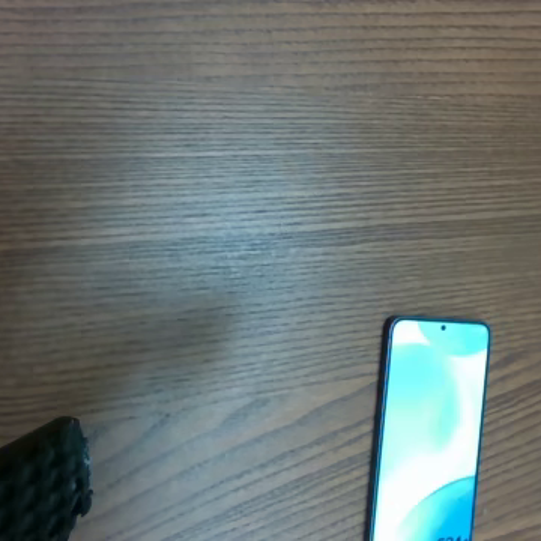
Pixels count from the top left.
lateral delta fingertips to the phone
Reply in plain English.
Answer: 0.066 metres to the right to line up with the phone.
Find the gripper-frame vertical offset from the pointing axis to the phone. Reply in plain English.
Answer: Target offset 0.164 metres down.
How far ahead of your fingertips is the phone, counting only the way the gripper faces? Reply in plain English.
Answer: Close to 0.153 metres.
